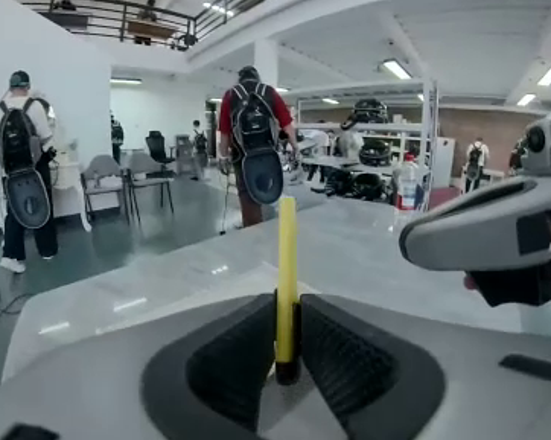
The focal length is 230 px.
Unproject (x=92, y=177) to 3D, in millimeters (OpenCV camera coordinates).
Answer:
(-2140, -431, 2257)

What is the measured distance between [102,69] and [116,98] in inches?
90.09

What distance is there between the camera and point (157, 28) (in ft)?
11.162

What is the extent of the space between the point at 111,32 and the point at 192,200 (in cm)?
370.8

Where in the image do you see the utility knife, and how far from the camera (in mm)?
[286,276], 127 mm

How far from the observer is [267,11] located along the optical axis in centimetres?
218.8

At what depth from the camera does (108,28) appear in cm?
285.9

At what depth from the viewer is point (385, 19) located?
1952mm

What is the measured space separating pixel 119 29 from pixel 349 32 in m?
4.222

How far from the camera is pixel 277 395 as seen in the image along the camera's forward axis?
0.239 m

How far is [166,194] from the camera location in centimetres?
334.3

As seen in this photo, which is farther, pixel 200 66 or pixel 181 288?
pixel 200 66

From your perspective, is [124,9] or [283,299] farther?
[124,9]

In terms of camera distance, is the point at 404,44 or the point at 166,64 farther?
the point at 166,64

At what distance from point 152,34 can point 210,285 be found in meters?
5.407

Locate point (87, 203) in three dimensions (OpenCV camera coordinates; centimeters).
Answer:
(-231.7, -13.7, 240.6)

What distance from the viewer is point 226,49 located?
3.060 meters

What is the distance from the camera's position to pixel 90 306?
0.349 meters
